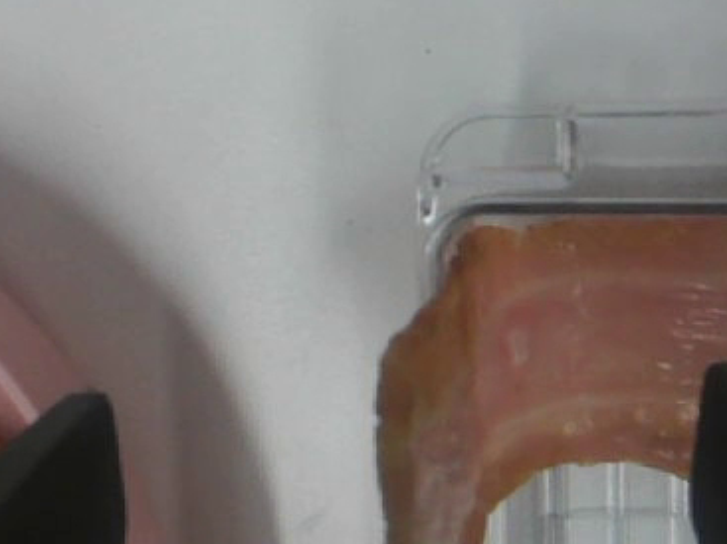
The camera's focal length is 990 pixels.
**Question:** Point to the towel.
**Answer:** I don't see the towel anywhere in the frame.

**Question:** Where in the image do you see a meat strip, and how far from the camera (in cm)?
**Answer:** 626,329, 17.3 centimeters

